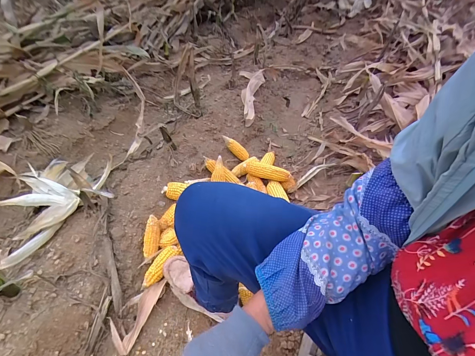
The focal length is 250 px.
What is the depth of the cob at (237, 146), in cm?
105.6
